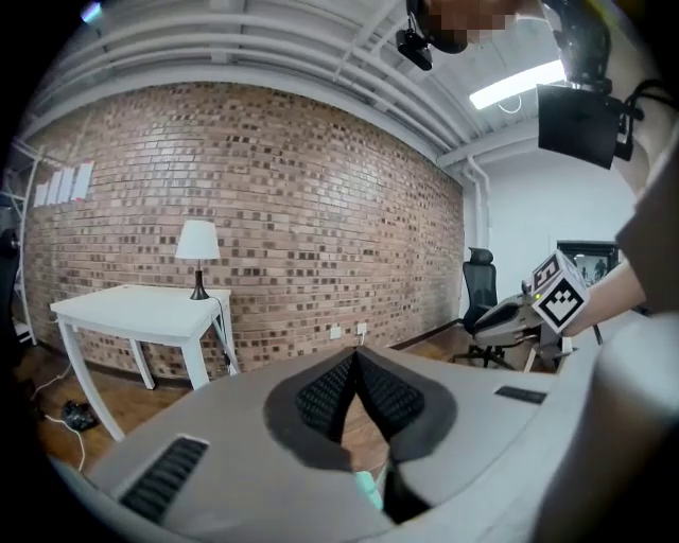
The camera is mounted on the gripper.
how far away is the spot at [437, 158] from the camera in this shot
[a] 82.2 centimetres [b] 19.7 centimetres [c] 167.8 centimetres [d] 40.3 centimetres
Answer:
c
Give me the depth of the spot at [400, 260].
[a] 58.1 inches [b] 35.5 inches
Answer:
a
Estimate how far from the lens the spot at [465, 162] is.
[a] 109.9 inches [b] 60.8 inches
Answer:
b
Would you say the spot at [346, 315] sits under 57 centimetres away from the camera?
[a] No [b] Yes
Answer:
a
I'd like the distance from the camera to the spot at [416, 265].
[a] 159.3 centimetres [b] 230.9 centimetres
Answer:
a
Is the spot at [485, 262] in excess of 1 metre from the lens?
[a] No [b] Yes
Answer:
b
